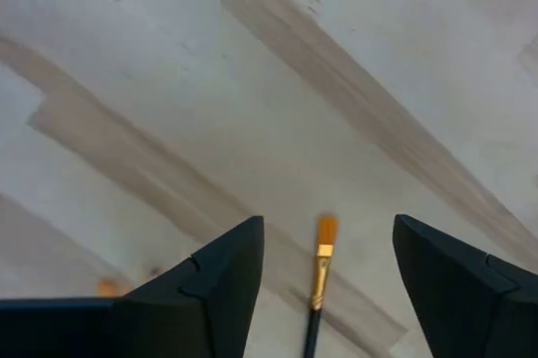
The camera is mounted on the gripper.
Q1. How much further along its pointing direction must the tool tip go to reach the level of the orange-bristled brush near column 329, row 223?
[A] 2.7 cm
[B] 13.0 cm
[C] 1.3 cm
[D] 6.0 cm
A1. [A] 2.7 cm

